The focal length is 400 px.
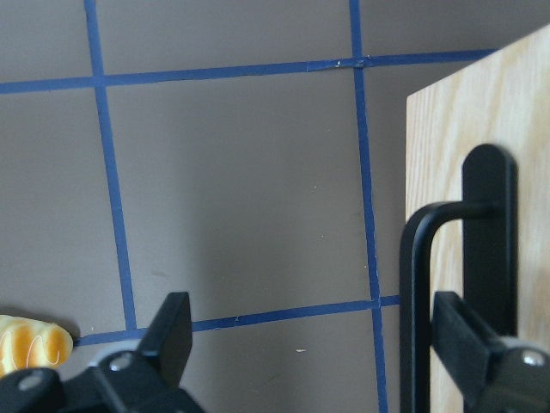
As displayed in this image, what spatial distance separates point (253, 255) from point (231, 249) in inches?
0.84

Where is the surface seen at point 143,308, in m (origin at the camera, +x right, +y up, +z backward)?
(-0.132, -0.098, -0.383)

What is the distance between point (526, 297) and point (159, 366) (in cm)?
13.2

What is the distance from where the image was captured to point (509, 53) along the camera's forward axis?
0.525ft

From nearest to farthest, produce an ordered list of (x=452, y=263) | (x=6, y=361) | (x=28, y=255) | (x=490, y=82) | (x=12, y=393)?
1. (x=12, y=393)
2. (x=490, y=82)
3. (x=452, y=263)
4. (x=6, y=361)
5. (x=28, y=255)

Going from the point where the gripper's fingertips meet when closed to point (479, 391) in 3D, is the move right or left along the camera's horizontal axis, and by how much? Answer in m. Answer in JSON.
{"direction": "right", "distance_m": 0.039}

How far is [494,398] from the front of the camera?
7.8 cm

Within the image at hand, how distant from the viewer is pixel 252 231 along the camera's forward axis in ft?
1.275

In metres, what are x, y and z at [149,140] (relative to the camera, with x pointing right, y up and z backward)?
(-0.123, 0.060, -0.373)

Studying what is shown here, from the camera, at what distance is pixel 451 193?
0.202 meters

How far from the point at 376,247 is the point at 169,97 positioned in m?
0.246

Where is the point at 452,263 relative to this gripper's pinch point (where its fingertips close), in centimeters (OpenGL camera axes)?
(7.3, 1.0, -4.0)

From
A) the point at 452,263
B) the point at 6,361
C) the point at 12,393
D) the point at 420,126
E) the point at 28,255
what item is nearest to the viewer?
the point at 12,393

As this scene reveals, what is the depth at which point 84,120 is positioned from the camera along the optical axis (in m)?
0.367

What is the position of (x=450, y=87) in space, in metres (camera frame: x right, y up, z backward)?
(0.085, 0.060, -0.203)

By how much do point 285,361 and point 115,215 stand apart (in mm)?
217

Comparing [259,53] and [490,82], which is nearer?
[490,82]

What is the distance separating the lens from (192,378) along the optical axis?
0.393 meters

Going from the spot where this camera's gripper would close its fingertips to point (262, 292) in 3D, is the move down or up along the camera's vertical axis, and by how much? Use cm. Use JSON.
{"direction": "down", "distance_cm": 4.7}

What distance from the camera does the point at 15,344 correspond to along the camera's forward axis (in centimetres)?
34.5

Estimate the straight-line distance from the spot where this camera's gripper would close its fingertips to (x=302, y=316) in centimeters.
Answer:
25.0

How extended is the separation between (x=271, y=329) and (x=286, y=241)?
0.088m

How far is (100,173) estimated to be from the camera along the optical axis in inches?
14.60

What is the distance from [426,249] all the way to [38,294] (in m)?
0.365

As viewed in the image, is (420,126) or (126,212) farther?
(126,212)

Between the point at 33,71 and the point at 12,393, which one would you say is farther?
the point at 33,71

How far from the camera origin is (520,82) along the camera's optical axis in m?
0.154
